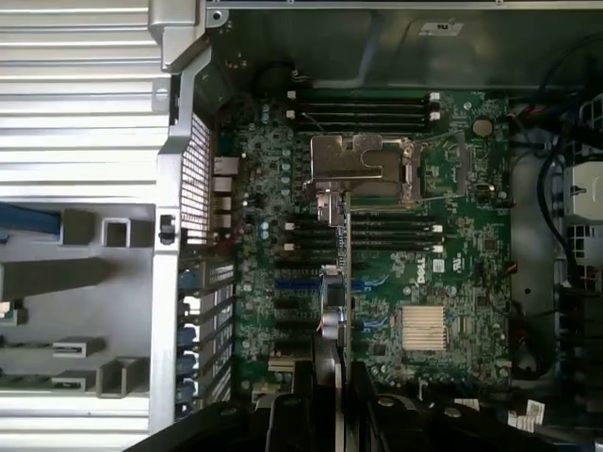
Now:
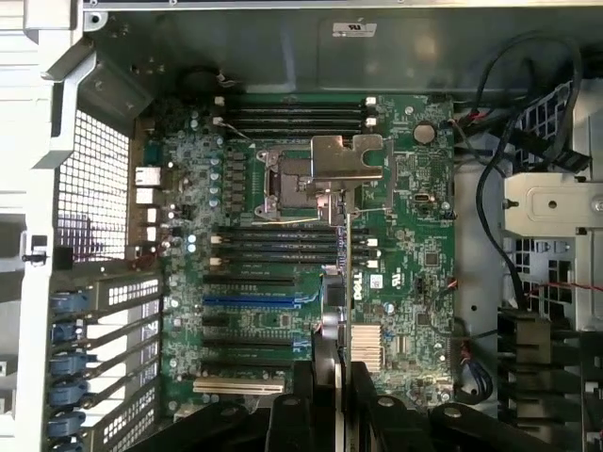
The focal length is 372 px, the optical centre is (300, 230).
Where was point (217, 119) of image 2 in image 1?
[290, 112]
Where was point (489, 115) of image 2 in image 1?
[545, 110]
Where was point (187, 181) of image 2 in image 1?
[259, 171]
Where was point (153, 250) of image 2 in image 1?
[227, 236]
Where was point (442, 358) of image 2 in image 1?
[502, 336]
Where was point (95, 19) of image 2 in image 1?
[216, 16]
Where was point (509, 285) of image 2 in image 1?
[559, 270]
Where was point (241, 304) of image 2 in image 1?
[311, 288]
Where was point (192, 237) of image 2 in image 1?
[265, 224]
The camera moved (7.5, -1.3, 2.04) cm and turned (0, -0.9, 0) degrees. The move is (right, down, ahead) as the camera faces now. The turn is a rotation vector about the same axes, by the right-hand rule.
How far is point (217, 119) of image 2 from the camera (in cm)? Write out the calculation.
Same point in image 1: (290, 112)
Lens distortion: small
With the camera's turn undone = (290, 112) rotated by (0, 0.9, 0) degrees = (296, 112)
Parallax in x = 296 - 217 = 79 px
Pixels from centre = 296 - 300 = -4 px
Depth = (focal length * move right - pixels from centre * move ahead) / parallax = (372 * 7.5 - (-4) * 2.04) / 79 = (2790 - (-8.16)) / 79 = 2798.16 / 79 = 35.4 cm
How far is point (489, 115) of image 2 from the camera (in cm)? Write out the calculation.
Same point in image 1: (545, 110)
Lens distortion: small
With the camera's turn undone = (545, 110) rotated by (0, 0.9, 0) degrees = (553, 109)
Parallax in x = 553 - 489 = 64 px
Pixels from centre = 553 - 300 = 253 px
Depth = (focal length * move right - pixels from centre * move ahead) / parallax = (372 * 7.5 - 253 * 2.04) / 64 = (2790 - 516.12) / 64 = 2273.88 / 64 = 35.5 cm
